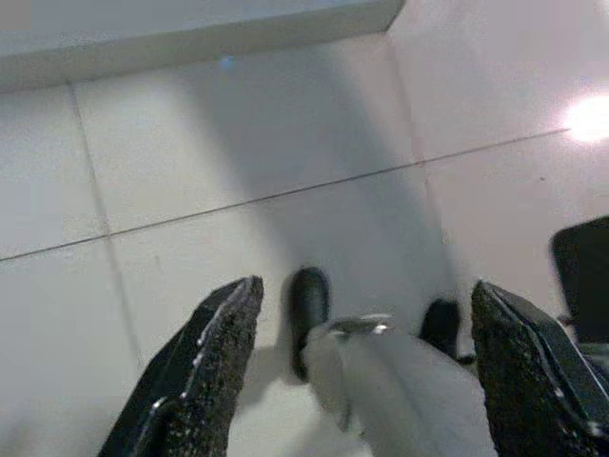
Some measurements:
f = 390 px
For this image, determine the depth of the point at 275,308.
About 26.0 inches.
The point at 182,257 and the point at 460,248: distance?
About 20.3 inches.
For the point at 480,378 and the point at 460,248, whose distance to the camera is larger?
The point at 460,248.
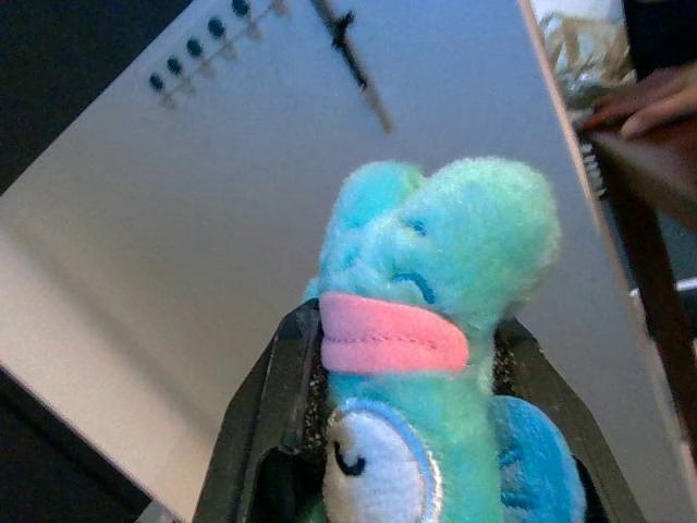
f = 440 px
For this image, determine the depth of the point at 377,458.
About 2.5 inches.
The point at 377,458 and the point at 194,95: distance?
About 20.3 inches.
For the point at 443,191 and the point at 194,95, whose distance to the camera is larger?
The point at 194,95.
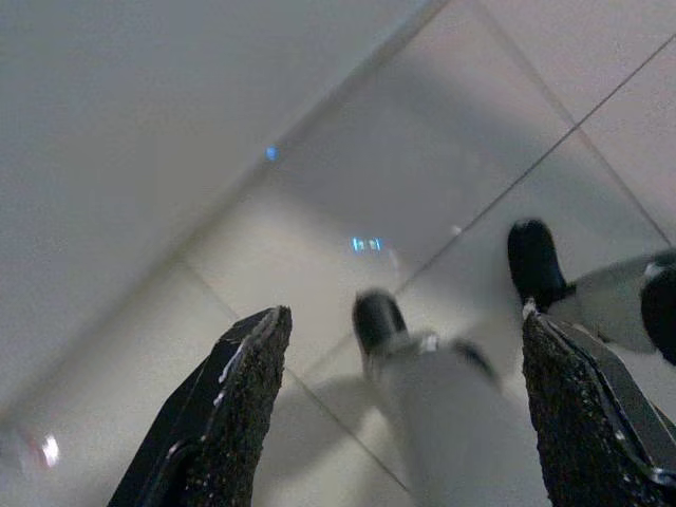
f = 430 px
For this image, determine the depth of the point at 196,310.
About 24.6 inches.
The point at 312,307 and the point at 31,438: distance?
About 17.2 inches.
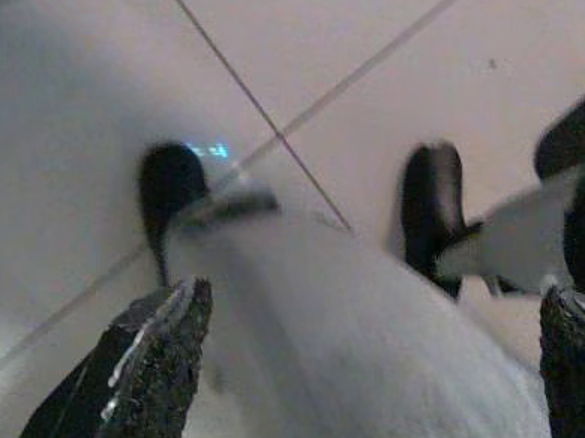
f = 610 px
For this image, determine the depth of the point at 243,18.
About 24.4 inches.
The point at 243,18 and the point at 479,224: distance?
About 12.2 inches.
